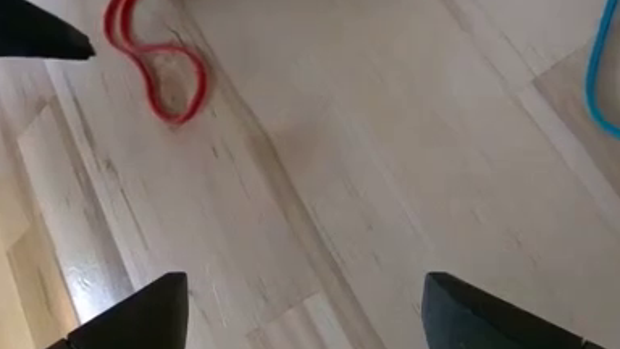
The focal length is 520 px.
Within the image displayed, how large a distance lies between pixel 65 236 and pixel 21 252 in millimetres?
42

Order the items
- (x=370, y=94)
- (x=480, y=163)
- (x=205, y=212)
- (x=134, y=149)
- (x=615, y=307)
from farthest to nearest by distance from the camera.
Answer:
(x=134, y=149)
(x=205, y=212)
(x=370, y=94)
(x=480, y=163)
(x=615, y=307)

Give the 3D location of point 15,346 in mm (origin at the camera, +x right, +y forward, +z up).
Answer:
(-170, 283, -99)

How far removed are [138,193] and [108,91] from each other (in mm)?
56

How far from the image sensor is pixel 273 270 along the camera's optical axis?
20.2 cm

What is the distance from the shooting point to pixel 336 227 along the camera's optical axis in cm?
19.1

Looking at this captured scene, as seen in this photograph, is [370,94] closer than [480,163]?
No

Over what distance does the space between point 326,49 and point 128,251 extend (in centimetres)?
13.2

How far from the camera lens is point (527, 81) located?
16.4 cm

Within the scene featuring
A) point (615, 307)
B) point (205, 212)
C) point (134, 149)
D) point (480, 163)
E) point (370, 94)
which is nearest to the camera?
point (615, 307)

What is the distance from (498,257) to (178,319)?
10.8cm

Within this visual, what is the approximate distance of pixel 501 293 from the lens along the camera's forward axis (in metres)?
0.16

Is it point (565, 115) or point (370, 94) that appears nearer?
point (565, 115)

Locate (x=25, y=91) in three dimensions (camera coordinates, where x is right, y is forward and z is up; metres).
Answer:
(-0.165, 0.293, 0.048)

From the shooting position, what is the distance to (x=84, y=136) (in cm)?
26.4

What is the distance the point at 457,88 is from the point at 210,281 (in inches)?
4.83

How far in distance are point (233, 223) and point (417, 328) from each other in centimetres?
8.4

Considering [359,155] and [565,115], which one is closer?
[565,115]

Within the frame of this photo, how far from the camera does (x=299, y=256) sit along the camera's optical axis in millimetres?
197

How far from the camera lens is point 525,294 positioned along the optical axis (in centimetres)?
15.8

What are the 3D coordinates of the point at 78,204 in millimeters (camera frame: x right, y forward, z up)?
(-121, 263, -16)

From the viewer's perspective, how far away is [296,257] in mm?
197

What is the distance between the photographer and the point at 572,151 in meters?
0.16
